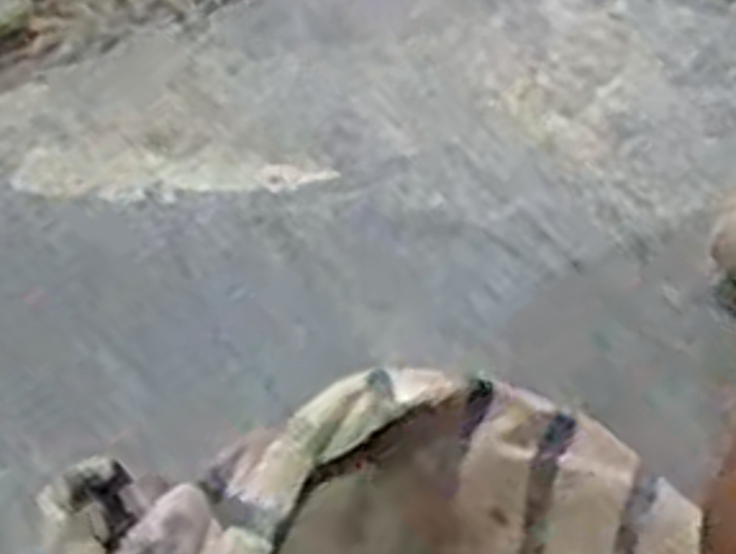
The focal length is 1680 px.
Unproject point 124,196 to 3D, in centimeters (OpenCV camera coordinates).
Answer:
(-7.1, -2.4, 49.2)

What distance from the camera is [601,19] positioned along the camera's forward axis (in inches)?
21.64

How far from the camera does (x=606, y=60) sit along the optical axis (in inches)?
20.78

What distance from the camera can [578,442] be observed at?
0.356 meters

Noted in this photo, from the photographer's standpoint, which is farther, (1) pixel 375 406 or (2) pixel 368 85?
(2) pixel 368 85

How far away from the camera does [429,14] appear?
0.558m

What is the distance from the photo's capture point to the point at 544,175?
19.19 inches

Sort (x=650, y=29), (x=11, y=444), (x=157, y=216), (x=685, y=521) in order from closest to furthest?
(x=685, y=521)
(x=11, y=444)
(x=157, y=216)
(x=650, y=29)

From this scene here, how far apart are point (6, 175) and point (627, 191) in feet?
0.602

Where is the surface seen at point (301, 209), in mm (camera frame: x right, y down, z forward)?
(-19, -20, 484)

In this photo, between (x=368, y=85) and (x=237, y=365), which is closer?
(x=237, y=365)

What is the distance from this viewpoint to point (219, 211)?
48.3 cm

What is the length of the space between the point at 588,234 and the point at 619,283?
24 mm

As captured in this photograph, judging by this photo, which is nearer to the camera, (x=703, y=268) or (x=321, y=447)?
(x=321, y=447)

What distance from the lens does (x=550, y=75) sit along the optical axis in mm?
524

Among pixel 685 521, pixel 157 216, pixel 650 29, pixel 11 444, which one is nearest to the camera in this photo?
pixel 685 521

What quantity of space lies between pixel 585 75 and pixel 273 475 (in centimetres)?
21.6

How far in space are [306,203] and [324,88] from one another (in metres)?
0.054

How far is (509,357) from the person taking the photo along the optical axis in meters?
0.436

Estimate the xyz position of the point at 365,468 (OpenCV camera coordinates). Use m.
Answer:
(0.000, 0.040, 0.356)

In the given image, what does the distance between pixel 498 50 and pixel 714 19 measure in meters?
0.072

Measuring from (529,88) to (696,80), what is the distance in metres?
0.052

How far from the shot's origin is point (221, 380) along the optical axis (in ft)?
1.455
